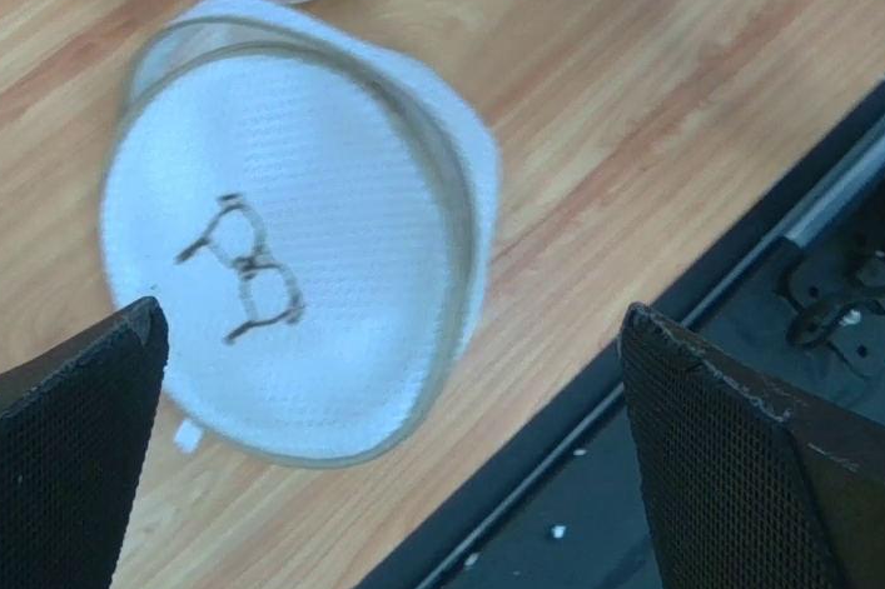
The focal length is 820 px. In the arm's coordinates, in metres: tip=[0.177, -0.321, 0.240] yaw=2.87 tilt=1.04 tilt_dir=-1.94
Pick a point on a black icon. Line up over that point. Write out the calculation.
Black icon: pixel (258, 261)
Going straight down, the gripper lands at: (321, 333)
Gap right in the picture ≈ -0.023 m
Gap up in the picture ≈ 0.027 m
Picture right, in the arm's axes = (cos(yaw), sin(yaw)) = (cos(2.87), sin(2.87)) = (-0.963, 0.268)
Picture up, in the arm's axes = (-sin(yaw), cos(yaw)) = (-0.268, -0.963)
Move = gap right · picture right + gap up · picture up = -0.023 · (-0.963, 0.268) + 0.027 · (-0.268, -0.963) = (0.015, -0.032) m
Target = tip + move = (0.177, -0.321) + (0.015, -0.032) = (0.192, -0.353) m
Distance to move = √(0.015² + (-0.032)²) = 0.035 m
Already lined up (within 0.02 m)? 0.035 ≥ 0.02, so no
